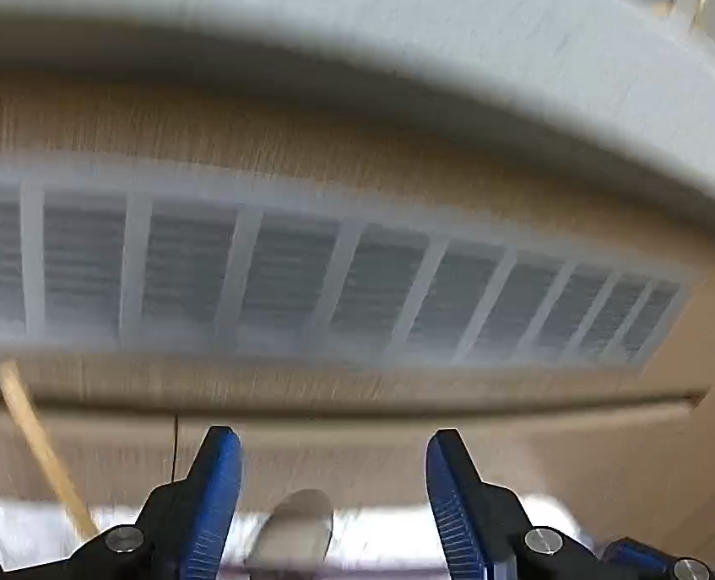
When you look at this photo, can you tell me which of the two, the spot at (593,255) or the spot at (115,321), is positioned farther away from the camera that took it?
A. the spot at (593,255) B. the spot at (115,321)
A. the spot at (593,255)
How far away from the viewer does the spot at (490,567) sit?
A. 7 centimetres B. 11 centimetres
A. 7 centimetres
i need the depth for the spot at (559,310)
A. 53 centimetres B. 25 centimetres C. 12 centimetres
B. 25 centimetres
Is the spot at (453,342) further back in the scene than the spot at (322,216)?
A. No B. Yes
B. Yes
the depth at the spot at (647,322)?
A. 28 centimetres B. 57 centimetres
A. 28 centimetres
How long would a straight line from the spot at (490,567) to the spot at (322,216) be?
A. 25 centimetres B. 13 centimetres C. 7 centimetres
B. 13 centimetres
